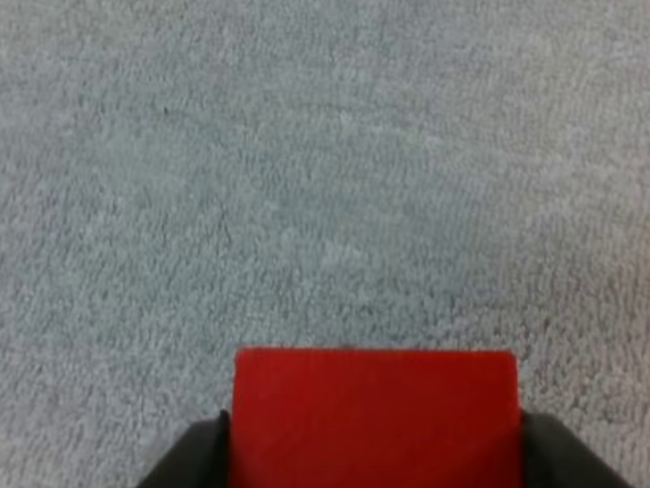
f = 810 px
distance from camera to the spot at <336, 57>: 27.1 centimetres
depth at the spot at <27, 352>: 23.7 centimetres
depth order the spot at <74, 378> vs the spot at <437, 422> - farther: the spot at <74, 378>
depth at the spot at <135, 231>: 25.0 centimetres
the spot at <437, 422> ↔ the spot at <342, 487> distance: 1.5 centimetres
